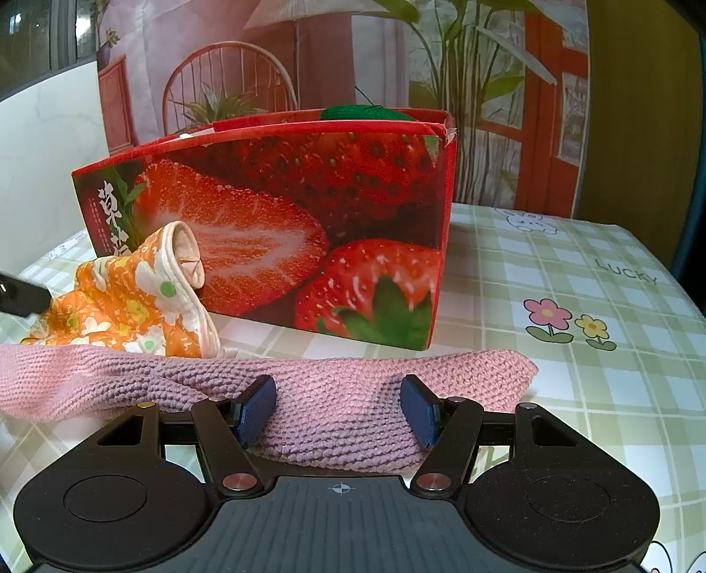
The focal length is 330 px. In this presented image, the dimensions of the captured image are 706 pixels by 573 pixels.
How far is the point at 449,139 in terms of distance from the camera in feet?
0.422

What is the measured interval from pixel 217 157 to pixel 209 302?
0.110 meters

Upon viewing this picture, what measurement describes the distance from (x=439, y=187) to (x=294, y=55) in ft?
1.786

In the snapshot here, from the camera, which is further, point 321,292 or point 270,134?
point 321,292

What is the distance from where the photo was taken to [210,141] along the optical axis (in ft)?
0.510

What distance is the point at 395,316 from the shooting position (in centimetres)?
18.7

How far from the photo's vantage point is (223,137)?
152 mm

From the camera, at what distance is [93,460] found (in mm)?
52

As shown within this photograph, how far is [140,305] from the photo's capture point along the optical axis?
19.1 cm

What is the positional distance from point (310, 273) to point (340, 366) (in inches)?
2.32

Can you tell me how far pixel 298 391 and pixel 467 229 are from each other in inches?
11.51

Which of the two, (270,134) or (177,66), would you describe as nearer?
(270,134)

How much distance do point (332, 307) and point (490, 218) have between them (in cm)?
29.2

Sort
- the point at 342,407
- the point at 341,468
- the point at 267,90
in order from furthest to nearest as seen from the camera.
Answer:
the point at 267,90
the point at 342,407
the point at 341,468

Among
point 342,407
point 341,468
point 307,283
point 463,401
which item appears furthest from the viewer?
point 307,283

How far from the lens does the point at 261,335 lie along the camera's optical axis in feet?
0.709

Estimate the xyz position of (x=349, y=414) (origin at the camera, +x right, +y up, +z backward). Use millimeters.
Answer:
(4, -45, -135)

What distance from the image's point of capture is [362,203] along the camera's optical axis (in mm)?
153

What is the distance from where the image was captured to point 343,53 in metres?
0.444

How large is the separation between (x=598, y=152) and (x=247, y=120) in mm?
534

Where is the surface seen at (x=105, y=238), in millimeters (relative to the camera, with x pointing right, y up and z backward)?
(-209, 61, -236)

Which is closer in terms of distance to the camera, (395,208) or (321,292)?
(395,208)

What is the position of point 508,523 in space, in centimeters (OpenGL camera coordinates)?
(2.9, -3.7, -4.2)
